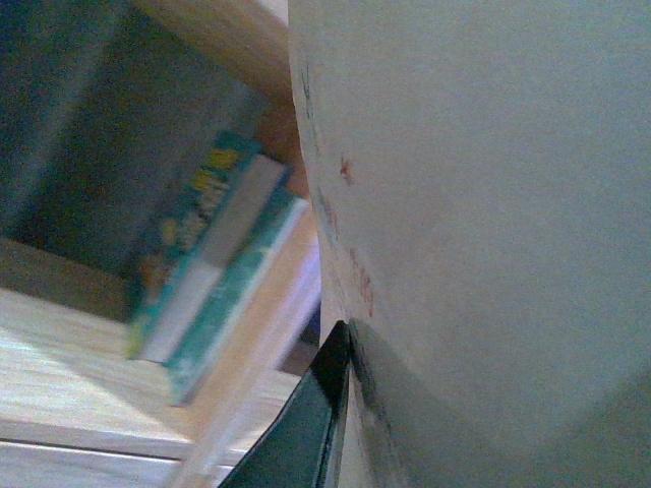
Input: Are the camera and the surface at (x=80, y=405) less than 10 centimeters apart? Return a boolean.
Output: False
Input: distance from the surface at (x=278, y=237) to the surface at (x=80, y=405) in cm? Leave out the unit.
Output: 20.6
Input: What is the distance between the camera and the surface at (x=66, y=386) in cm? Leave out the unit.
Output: 32.7
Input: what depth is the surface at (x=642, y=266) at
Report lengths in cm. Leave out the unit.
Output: 4.0
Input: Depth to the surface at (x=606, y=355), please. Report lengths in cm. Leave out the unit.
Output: 4.3
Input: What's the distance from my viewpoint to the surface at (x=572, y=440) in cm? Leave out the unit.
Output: 4.7
